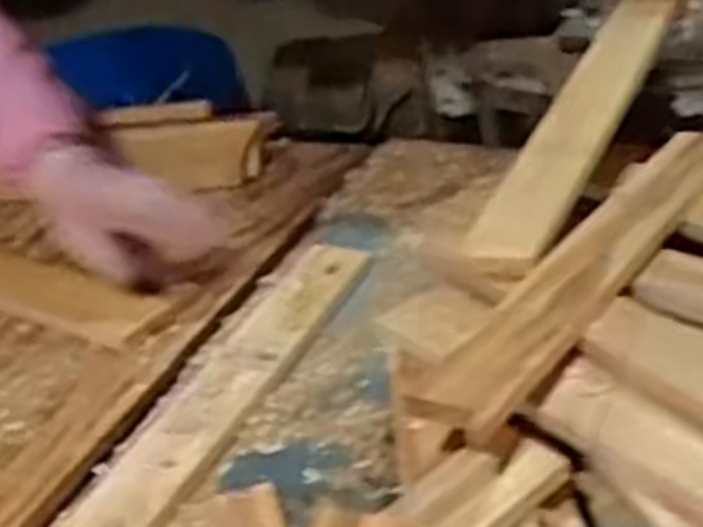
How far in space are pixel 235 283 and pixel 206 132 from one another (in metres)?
0.27

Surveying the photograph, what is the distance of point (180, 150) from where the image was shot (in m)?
1.27

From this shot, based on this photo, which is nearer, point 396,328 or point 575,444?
point 575,444

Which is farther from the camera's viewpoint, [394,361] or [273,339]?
[273,339]

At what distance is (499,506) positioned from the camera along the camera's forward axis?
634 mm

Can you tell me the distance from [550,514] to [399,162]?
608mm

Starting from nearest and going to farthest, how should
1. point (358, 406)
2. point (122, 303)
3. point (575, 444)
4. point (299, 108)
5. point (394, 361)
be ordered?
1. point (575, 444)
2. point (394, 361)
3. point (358, 406)
4. point (122, 303)
5. point (299, 108)

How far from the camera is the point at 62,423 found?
35.68 inches

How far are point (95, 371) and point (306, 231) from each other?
10.21 inches

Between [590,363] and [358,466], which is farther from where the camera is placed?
[358,466]

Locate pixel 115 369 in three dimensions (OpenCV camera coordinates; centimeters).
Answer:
(-19.5, 9.0, 95.5)

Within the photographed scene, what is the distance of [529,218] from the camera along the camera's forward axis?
937 millimetres

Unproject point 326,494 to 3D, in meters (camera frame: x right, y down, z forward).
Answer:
(-0.018, 0.165, 0.785)

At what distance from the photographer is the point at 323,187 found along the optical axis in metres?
1.18

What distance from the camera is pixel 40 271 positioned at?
1081 millimetres

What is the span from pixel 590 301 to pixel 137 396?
0.39 m

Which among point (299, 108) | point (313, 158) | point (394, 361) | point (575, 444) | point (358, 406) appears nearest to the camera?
point (575, 444)

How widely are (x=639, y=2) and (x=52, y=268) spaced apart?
65.4cm

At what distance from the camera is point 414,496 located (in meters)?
0.65

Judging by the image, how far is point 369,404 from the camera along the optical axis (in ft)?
2.83

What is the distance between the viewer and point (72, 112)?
3.533ft

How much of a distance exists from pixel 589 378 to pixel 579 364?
1.6 cm

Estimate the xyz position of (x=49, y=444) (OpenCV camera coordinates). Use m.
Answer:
(-0.230, 0.141, 0.880)
